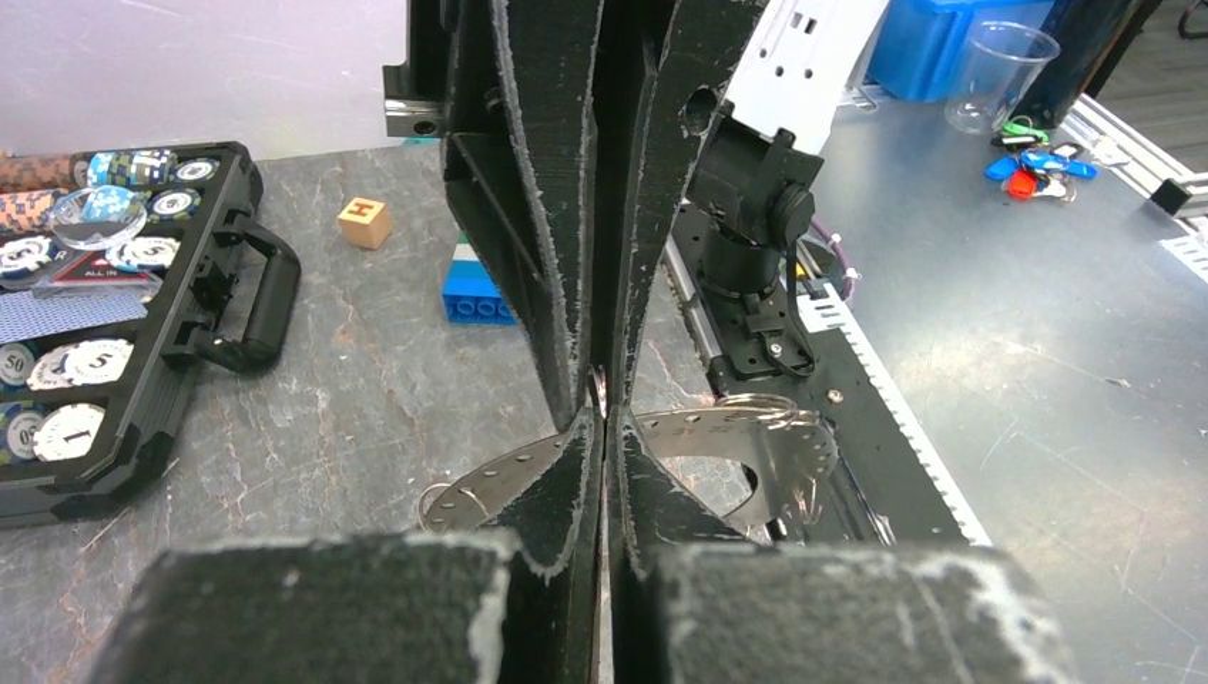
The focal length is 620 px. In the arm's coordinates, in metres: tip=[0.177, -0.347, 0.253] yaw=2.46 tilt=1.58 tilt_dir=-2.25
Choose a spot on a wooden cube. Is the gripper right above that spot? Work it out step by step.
Wooden cube: at (366, 228)
Where the gripper would land: (615, 665)
Error right in the picture ≈ -0.209 m
Error up in the picture ≈ 0.332 m
Picture right, in the arm's axes = (cos(yaw), sin(yaw)) = (cos(2.46), sin(2.46)) = (-0.777, 0.630)
Picture up, in the arm's axes = (-sin(yaw), cos(yaw)) = (-0.630, -0.777)
Move = error right * picture right + error up * picture up = -0.209 * (-0.777, 0.630) + 0.332 * (-0.630, -0.777) = (-0.047, -0.390) m
New position = tip + move = (0.177, -0.347) + (-0.047, -0.390) = (0.130, -0.737) m
Length of the move = sqrt((-0.047)^2 + (-0.390)^2) = 0.393 m
Lined up (within 0.02 m)? 0.393 >= 0.02, so no
